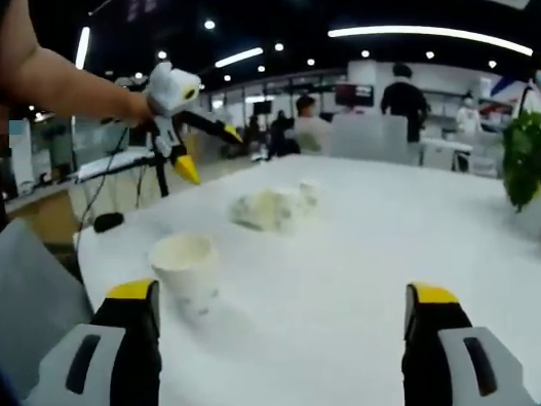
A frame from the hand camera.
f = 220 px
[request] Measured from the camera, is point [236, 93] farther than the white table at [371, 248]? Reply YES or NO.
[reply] YES
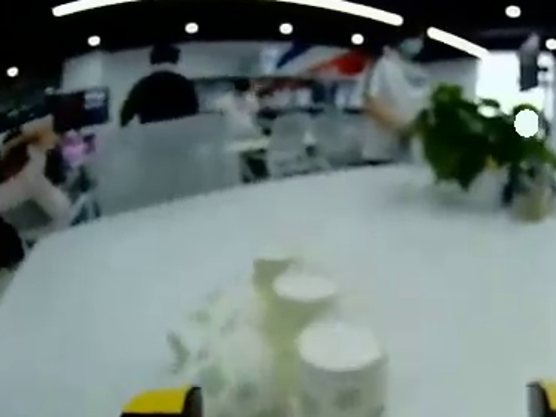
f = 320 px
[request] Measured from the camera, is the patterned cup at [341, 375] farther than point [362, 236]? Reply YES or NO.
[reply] NO
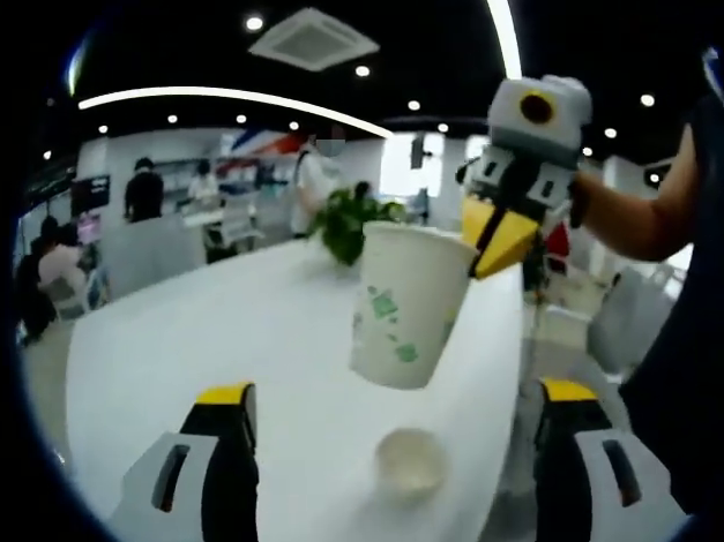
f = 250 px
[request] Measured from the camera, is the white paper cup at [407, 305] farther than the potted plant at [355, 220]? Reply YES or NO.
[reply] NO
